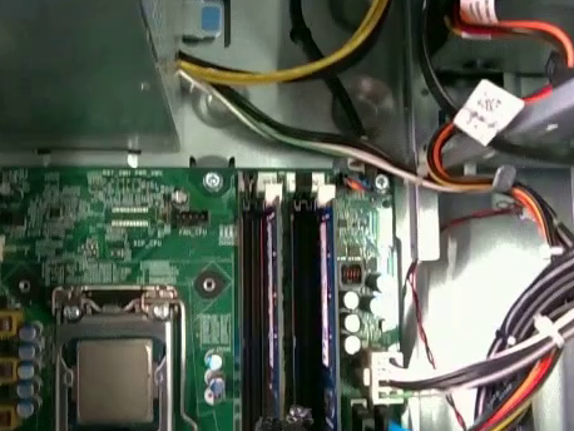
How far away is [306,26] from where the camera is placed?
0.236 metres

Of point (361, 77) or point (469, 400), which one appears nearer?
point (469, 400)

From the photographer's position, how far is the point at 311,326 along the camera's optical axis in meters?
0.199

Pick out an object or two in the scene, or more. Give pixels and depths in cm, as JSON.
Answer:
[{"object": "square metal-lidded processor socket", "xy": [117, 381], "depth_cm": 18.9}]

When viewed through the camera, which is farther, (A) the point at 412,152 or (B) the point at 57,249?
(A) the point at 412,152

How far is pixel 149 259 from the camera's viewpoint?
203 millimetres

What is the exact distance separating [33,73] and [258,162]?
109mm

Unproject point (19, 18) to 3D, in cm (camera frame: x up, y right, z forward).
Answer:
(4.3, -5.8, 10.5)

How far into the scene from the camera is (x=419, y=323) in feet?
0.710

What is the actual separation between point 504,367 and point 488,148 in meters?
0.075

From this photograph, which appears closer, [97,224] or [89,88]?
[89,88]

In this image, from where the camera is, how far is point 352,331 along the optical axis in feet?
0.657

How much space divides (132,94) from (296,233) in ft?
0.280

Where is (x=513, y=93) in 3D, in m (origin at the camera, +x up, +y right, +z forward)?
(0.057, 0.105, 0.242)

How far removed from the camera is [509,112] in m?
0.147

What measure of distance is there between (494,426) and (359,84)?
0.153 metres

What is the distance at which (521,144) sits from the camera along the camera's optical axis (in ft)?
0.531

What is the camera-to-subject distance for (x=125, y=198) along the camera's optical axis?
0.205 metres
